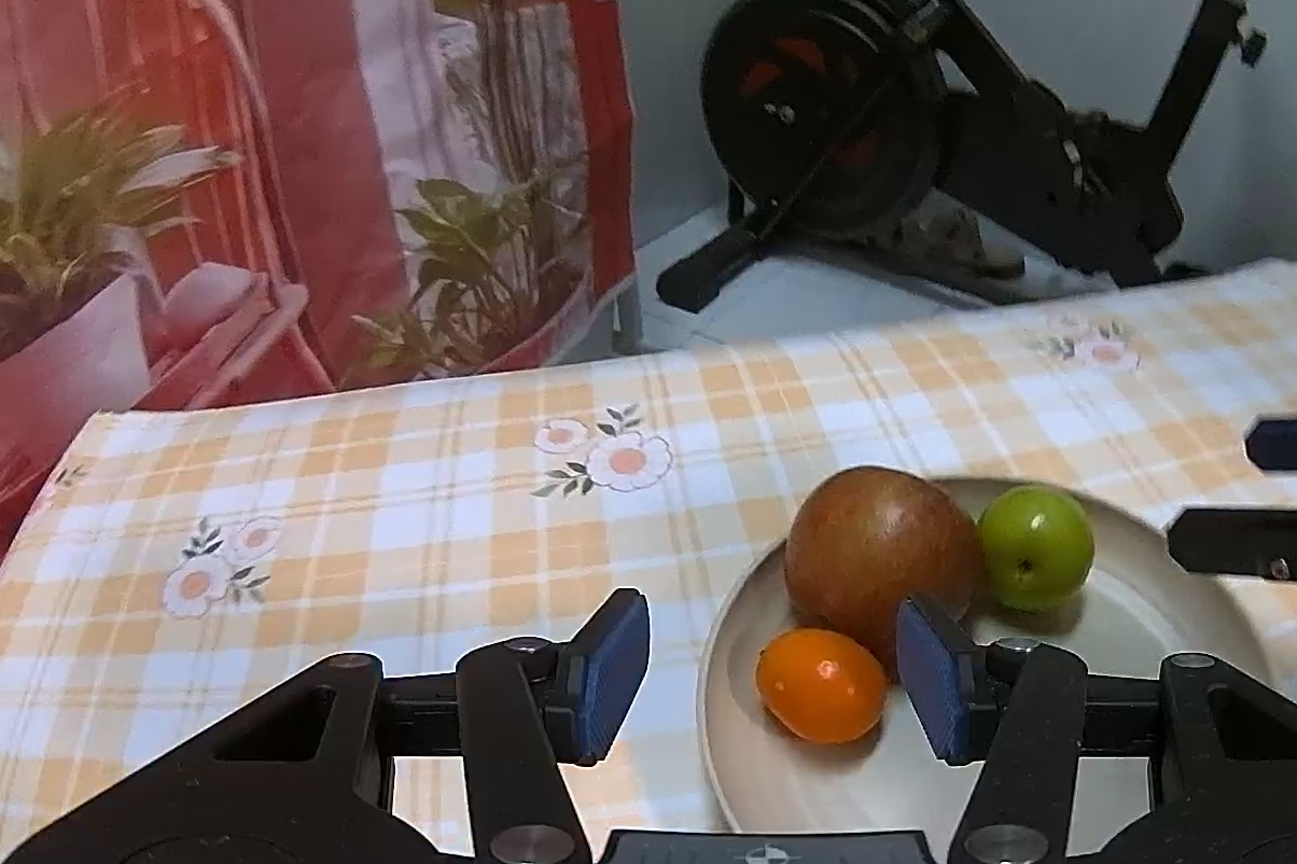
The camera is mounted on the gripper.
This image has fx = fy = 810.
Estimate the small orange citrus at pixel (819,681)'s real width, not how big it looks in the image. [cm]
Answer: Approx. 4.2 cm.
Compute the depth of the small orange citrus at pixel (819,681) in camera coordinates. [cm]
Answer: Approx. 23.5 cm.
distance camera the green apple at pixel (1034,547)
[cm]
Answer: Approx. 26.7 cm.
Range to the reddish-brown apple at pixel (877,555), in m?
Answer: Approx. 0.249 m.
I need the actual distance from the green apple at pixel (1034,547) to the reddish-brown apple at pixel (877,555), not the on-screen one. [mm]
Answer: Approx. 61 mm.
